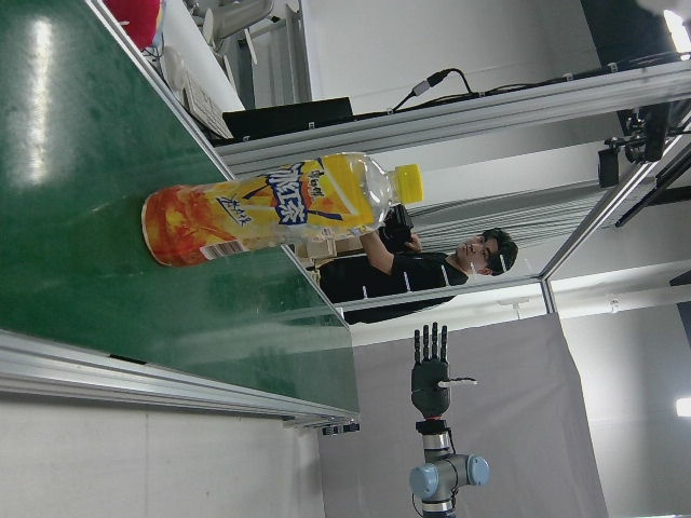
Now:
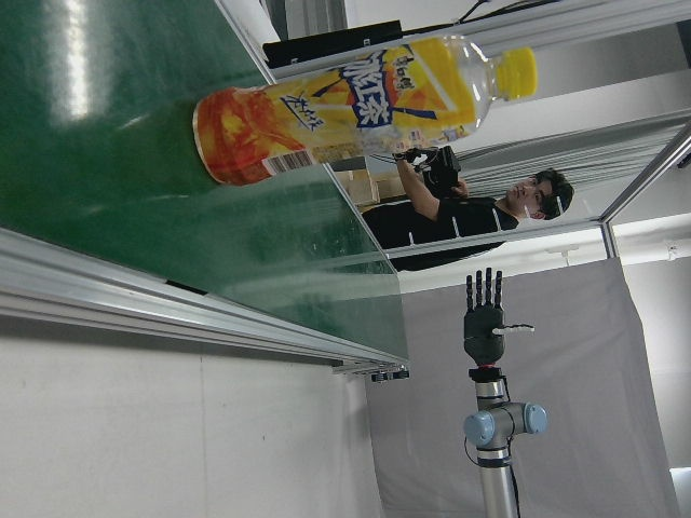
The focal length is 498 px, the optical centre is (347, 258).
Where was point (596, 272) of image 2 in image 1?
[537, 327]
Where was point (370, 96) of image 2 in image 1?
[290, 200]
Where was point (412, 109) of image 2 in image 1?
[323, 212]
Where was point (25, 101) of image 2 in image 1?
[1, 222]
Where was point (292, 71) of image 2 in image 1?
[243, 148]
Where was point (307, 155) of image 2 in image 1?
[238, 245]
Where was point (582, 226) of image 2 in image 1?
[524, 282]
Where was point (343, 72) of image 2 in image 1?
[269, 179]
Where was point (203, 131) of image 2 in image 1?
[149, 223]
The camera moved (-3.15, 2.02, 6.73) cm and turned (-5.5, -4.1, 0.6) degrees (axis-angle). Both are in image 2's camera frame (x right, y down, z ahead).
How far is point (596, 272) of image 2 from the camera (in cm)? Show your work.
Same point in image 1: (537, 327)
Lens distortion: small
With the camera's turn undone = (537, 327) rotated by (5.5, 4.1, -0.6) degrees = (578, 278)
Disparity in x = 578 - 596 = -18 px
Pixels from centre = 578 - 347 = 231 px
Depth = (focal length * move right - pixels from centre * move ahead) / disparity = (498 * (-3.15) - 231 * 6.73) / (-18) = (-1568.7 - 1554.63) / (-18) = -3123.33 / (-18) = 173.5 cm
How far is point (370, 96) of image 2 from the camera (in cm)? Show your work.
Same point in image 1: (290, 200)
Lens distortion: small
With the camera's turn undone = (290, 200) rotated by (5.5, 4.1, -0.6) degrees = (324, 152)
Disparity in y = 152 - 96 = 56 px
Pixels from centre = 152 - 258 = -106 px
Depth = (focal length * move down - pixels from centre * move ahead) / disparity = (498 * 2.02 - (-106) * 6.73) / 56 = (1005.96 - (-713.38)) / 56 = 1719.34 / 56 = 30.7 cm
